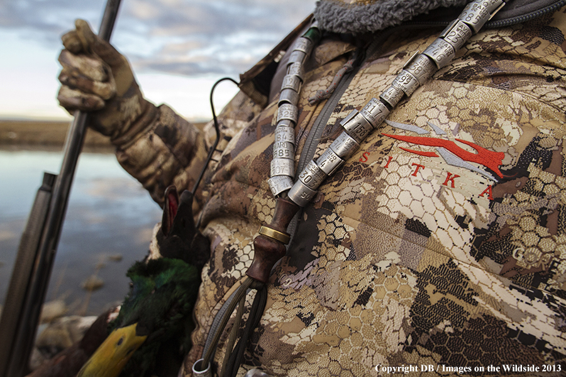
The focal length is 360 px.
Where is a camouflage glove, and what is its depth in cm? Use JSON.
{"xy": [100, 83], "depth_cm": 45.5}
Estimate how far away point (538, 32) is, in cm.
24.2
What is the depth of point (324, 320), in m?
0.23
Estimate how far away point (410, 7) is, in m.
0.26
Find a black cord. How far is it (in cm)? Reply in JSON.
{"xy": [217, 130], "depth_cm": 39.2}
